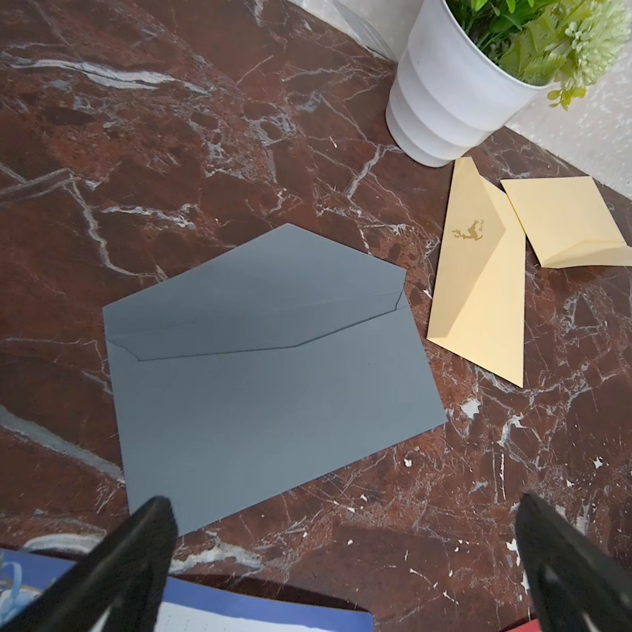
The cream envelope at (x=475, y=323) is the target. Which way does the grey envelope at (x=268, y=363) have to move in the image to reach it, right or left? right
Assess: does a 7 centimetres forward motion of the gripper leave the fingertips short of the grey envelope at (x=268, y=363)? Return a boolean. true
